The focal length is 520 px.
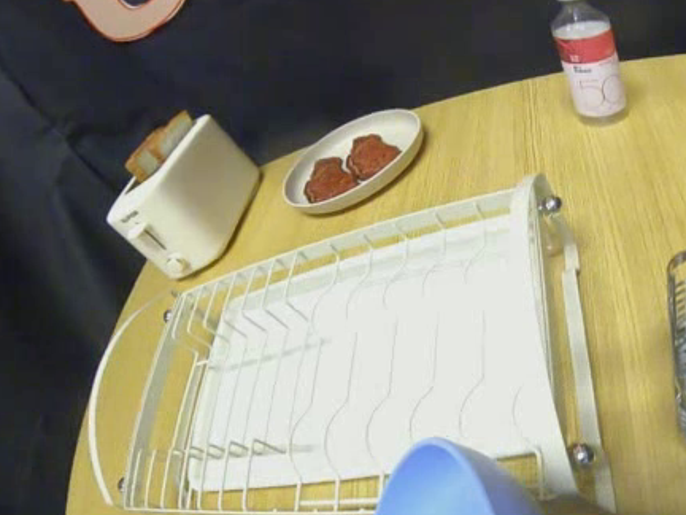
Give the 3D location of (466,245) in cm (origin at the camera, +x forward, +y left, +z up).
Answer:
(44.3, -10.5, 1.2)

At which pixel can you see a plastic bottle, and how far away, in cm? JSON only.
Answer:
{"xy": [588, 54], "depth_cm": 42.7}

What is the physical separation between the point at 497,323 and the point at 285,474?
0.217 m

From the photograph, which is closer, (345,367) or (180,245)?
(345,367)

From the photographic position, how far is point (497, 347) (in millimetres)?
354

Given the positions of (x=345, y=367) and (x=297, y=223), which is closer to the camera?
(x=345, y=367)

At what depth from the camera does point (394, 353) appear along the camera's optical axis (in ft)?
1.321

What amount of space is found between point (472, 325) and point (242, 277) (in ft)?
0.759

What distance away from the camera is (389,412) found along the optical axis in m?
0.366

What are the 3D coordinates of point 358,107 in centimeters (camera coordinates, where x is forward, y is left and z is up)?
(80.5, -0.4, 27.1)

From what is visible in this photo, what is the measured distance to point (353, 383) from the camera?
40.5 cm

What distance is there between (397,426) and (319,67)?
63.4 centimetres

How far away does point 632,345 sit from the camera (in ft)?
0.971

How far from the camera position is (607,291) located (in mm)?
339

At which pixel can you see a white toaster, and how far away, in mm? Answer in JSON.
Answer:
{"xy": [186, 193], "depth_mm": 646}

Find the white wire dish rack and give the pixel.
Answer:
(358,371)

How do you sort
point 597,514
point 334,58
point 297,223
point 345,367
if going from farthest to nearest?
point 334,58, point 297,223, point 345,367, point 597,514

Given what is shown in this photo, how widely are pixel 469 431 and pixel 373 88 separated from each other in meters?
0.622

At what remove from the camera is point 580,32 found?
415mm

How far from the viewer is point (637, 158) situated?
42.5 cm
